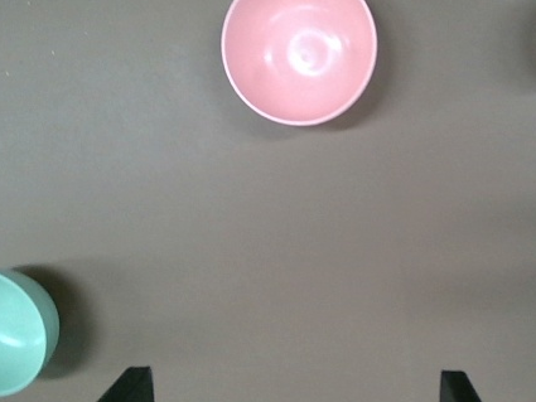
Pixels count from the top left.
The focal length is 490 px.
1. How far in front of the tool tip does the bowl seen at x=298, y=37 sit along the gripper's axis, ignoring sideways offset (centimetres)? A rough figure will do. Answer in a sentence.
In the pointing direction, the distance still to close between the jaws and the bowl seen at x=298, y=37 is 32 centimeters.
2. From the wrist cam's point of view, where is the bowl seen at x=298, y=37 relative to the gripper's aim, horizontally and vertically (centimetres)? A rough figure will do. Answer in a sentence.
In the wrist camera view, aligning the jaws with the bowl seen at x=298, y=37 takes a move of 2 centimeters left and 18 centimeters up.
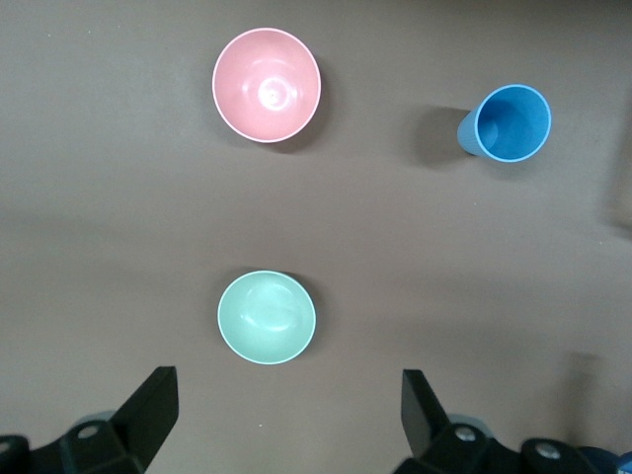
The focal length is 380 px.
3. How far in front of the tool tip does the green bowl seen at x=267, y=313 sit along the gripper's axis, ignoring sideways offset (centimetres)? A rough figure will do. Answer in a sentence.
In the pointing direction, the distance still to close between the jaws and the green bowl is 40 centimeters.
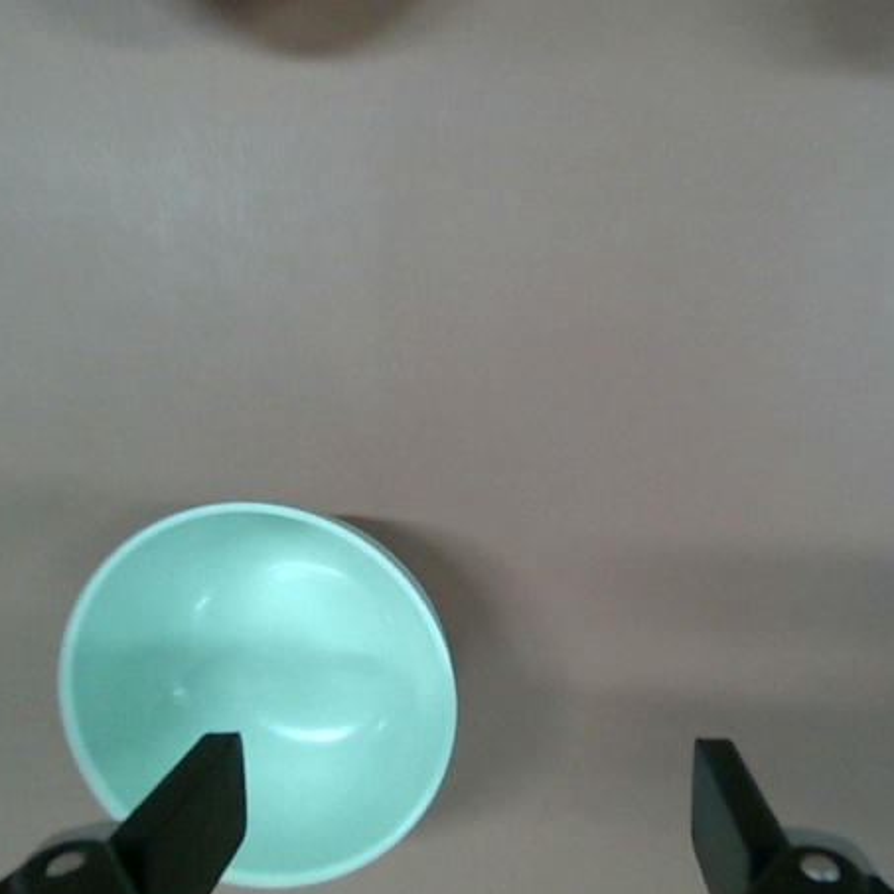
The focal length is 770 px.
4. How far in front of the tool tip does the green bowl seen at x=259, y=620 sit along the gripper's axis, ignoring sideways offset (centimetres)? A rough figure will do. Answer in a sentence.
In the pointing direction, the distance still to close between the jaws and the green bowl is 14 centimeters.
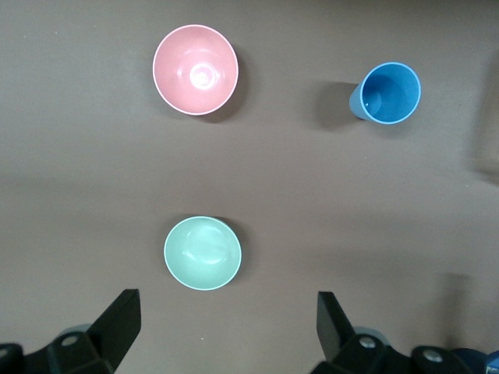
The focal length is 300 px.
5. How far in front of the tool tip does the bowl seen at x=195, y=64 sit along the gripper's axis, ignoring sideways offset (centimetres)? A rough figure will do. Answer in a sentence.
In the pointing direction, the distance still to close between the jaws and the bowl seen at x=195, y=64 is 38 centimeters.
